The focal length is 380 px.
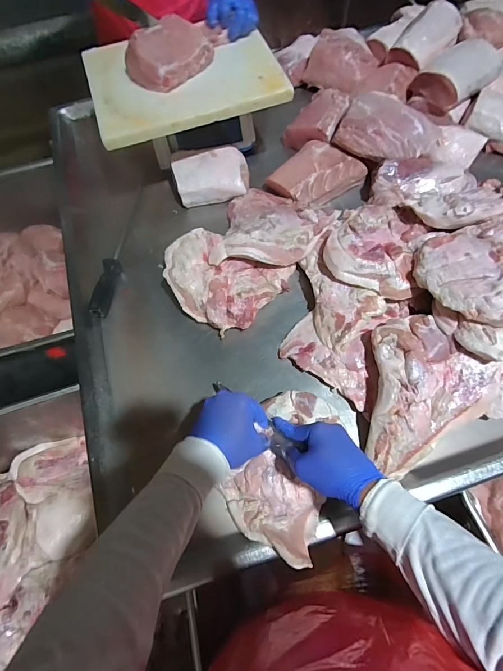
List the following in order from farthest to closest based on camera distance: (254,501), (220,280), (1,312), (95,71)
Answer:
1. (1,312)
2. (95,71)
3. (220,280)
4. (254,501)

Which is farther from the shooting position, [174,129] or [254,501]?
[174,129]

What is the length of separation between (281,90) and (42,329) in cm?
85.9

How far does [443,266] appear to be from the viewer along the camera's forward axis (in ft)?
1.872

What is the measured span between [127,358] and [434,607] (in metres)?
0.563

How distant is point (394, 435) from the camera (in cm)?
54.6

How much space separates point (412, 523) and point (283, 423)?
20.9 cm

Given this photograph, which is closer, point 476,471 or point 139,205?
point 476,471

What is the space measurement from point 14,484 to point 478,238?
117.0cm

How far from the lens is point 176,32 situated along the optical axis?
0.729 metres

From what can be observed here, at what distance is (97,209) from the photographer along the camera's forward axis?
863mm

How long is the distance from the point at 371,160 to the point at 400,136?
0.222ft

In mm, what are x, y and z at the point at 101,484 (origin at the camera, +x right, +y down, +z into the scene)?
(-234, 233, 590)

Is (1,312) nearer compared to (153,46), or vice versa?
(153,46)

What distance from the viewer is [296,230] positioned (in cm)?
68.7

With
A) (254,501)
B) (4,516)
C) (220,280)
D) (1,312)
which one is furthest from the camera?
(1,312)

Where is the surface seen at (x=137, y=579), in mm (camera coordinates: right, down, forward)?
(-102, 217, 336)

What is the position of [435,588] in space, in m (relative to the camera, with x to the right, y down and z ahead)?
(0.171, 0.234, 0.350)

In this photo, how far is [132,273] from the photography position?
757 millimetres

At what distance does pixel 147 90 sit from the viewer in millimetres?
740

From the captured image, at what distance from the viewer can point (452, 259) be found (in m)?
0.573

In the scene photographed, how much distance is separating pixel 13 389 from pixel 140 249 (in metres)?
0.469

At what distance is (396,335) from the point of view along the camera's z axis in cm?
57.3
